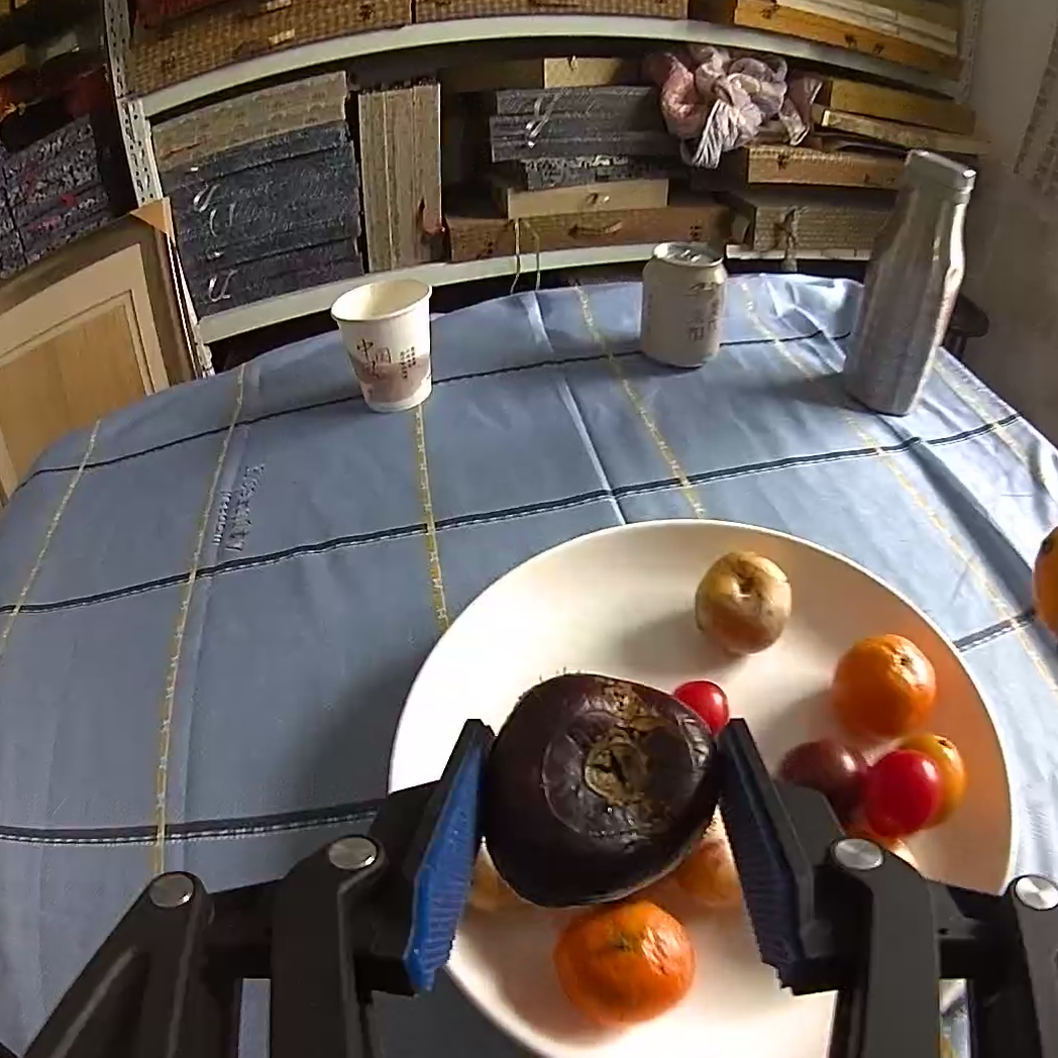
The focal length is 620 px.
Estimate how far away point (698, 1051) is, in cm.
16.6
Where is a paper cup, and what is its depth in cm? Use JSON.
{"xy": [386, 343], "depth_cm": 38.3}
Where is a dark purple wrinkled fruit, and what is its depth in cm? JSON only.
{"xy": [603, 787], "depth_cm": 10.4}
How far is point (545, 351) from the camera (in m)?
0.486
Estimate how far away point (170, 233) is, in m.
0.813
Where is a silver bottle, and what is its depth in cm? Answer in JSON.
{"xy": [911, 283], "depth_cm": 37.6}
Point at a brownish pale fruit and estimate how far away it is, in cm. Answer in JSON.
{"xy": [744, 603], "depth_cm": 26.8}
